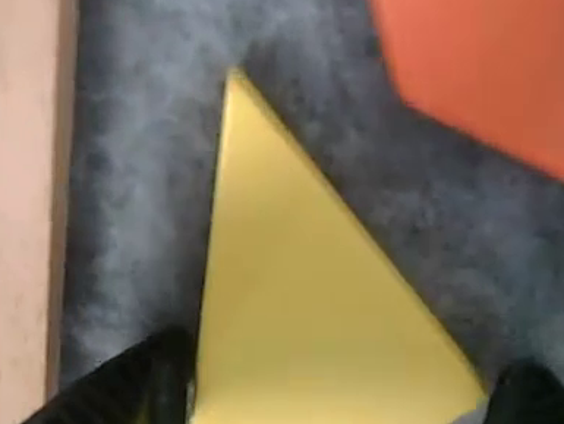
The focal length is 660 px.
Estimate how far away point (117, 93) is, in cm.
9.6
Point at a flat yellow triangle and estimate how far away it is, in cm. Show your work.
Position in the image: (314, 319)
Endpoints: (201, 315), (456, 344)
Apparent span = √((456 - 201)² + (344 - 315)²) = 257 px
True span ≈ 4.3 cm
Distance = focal length · true span / apparent span = 660 · 4.3 / 257 = 11.0 cm
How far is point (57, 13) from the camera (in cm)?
8.5
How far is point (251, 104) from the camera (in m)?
0.092
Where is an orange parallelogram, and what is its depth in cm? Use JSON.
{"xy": [497, 25], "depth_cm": 8.1}
